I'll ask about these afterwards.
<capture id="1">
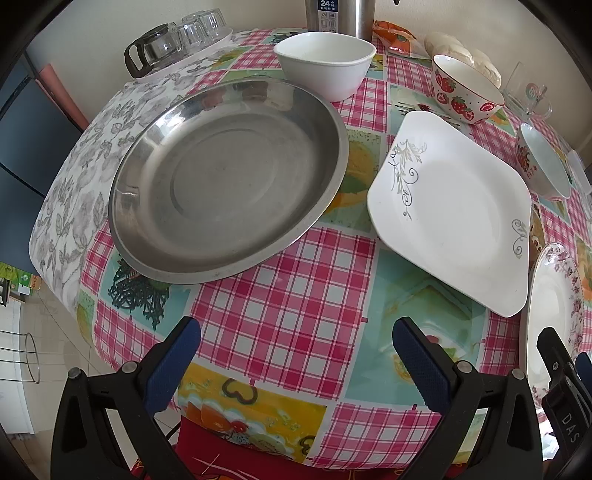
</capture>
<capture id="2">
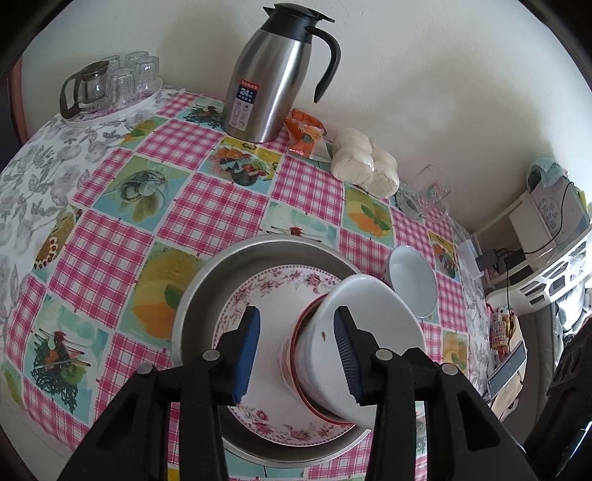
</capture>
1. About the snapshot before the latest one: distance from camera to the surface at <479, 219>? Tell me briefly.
The scene depth at the surface at <479, 219> is 15.9 centimeters.
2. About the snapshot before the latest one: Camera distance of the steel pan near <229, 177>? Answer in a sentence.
In camera coordinates, the steel pan near <229, 177> has a depth of 19.7 centimeters.
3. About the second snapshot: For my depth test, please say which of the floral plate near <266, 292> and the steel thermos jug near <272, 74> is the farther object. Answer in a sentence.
Looking at the floral plate near <266, 292> and the steel thermos jug near <272, 74>, the one further back is the steel thermos jug.
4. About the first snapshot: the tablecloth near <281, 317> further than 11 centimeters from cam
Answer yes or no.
yes
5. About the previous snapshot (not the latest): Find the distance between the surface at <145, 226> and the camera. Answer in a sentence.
The photo places the surface at <145, 226> at a depth of 18.5 centimeters.
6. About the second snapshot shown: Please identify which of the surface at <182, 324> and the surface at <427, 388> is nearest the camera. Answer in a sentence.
The nearer to the camera, of the surface at <182, 324> and the surface at <427, 388>, is the surface at <427, 388>.
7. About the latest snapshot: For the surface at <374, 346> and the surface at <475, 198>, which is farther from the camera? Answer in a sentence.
Given the surface at <374, 346> and the surface at <475, 198>, the farther one from the lens is the surface at <475, 198>.
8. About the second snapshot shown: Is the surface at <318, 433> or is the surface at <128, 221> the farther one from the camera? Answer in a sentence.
Of the pair the surface at <318, 433> and the surface at <128, 221>, the one farther out is the surface at <128, 221>.
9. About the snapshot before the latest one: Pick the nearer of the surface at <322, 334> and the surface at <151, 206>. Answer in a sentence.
Between the surface at <151, 206> and the surface at <322, 334>, the nearer to the camera turns out to be the surface at <322, 334>.
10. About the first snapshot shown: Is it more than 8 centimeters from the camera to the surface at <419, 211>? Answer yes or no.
yes
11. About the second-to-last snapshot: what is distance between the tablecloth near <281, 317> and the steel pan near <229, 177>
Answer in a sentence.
The segment joining the tablecloth near <281, 317> and the steel pan near <229, 177> has a length of 13.3 centimeters.
